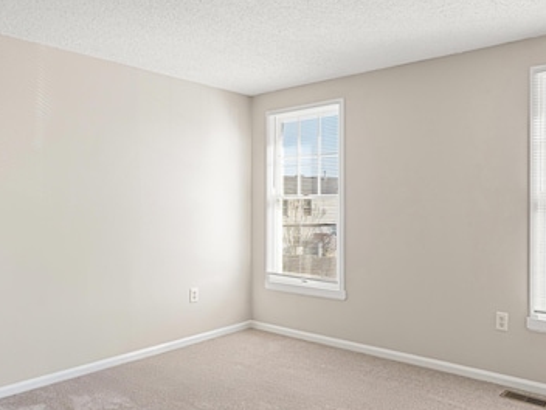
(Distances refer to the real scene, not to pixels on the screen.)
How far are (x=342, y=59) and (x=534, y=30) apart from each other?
150cm

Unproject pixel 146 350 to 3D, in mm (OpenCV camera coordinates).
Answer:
(-1085, 1293, 4425)

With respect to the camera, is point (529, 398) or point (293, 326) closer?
point (529, 398)

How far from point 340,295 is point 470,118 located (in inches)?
77.8

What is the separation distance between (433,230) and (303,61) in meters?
1.78

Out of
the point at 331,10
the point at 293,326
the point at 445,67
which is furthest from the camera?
the point at 293,326

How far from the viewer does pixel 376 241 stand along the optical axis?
13.7ft

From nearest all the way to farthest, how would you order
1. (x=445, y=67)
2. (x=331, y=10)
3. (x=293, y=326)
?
(x=331, y=10)
(x=445, y=67)
(x=293, y=326)

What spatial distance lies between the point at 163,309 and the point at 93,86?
200 centimetres

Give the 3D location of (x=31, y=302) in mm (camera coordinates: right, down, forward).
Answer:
(-1730, 722, 3824)

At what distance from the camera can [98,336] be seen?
13.6 ft

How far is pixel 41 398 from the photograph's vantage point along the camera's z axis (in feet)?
11.6

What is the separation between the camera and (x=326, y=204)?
4701 millimetres

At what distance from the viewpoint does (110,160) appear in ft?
14.0

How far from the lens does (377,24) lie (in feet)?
10.5

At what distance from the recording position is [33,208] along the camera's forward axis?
3.85 metres

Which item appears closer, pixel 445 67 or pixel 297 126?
pixel 445 67

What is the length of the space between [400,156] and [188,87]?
2147 mm

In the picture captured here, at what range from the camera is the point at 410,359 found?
388 centimetres

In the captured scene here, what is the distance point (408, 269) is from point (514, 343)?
103cm

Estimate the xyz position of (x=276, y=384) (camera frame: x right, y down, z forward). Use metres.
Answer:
(0.04, 1.34, 3.56)

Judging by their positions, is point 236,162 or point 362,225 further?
point 236,162

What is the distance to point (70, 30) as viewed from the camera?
11.8ft
